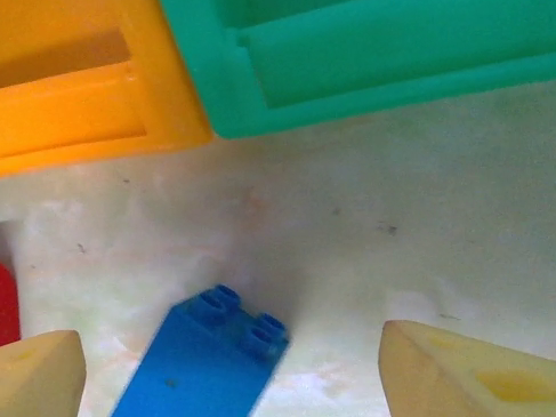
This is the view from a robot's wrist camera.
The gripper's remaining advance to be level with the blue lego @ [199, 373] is 13 mm.
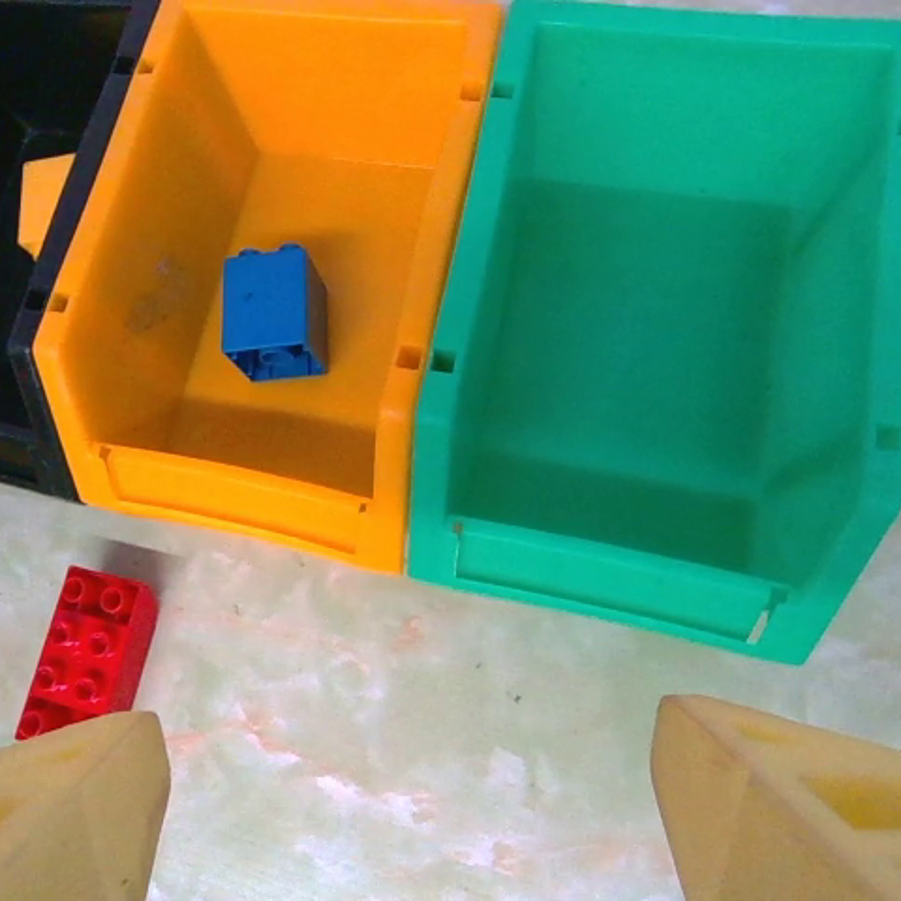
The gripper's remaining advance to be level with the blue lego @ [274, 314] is 190 mm.
